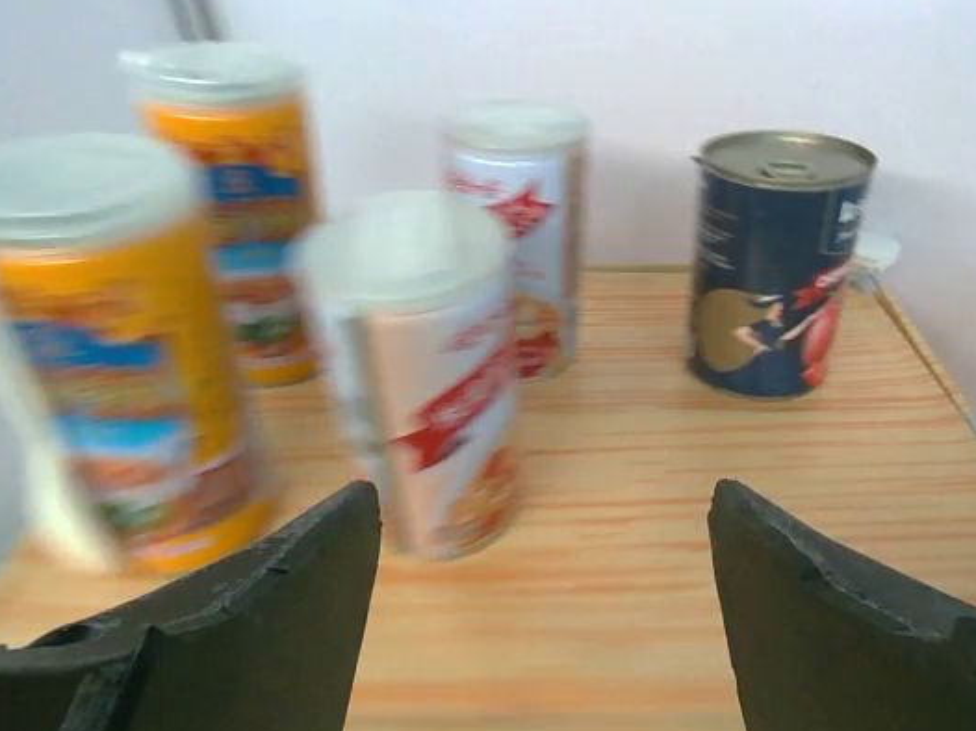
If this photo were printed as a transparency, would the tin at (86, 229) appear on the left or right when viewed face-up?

left

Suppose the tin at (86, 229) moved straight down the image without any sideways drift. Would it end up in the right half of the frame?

no

